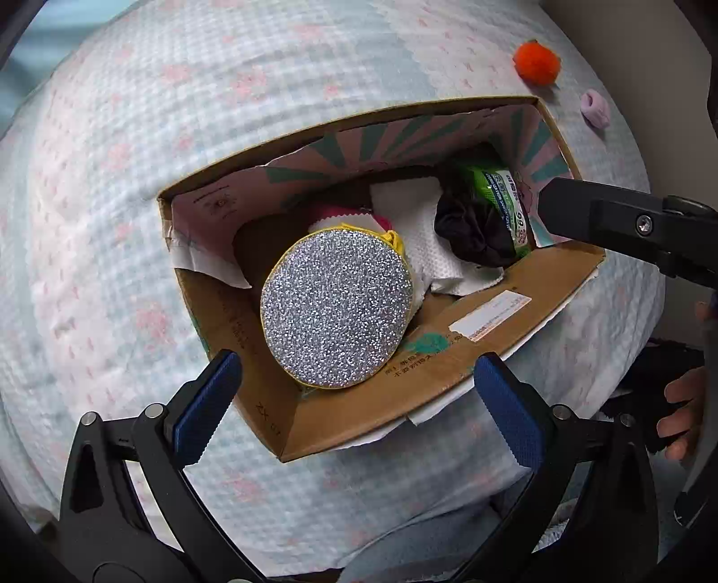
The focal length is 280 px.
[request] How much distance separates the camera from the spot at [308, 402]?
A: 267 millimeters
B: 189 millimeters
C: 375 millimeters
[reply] B
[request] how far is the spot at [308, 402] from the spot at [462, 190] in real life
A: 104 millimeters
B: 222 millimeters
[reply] B
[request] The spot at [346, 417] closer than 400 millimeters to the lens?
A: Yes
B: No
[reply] A
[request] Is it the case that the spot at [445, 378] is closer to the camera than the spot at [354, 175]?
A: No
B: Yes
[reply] B
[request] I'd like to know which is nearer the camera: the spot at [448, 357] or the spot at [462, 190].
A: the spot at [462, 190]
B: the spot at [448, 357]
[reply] B
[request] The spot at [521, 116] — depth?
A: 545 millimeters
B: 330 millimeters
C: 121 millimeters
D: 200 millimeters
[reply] D
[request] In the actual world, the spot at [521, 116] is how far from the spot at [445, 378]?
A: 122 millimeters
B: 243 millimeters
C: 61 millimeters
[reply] B
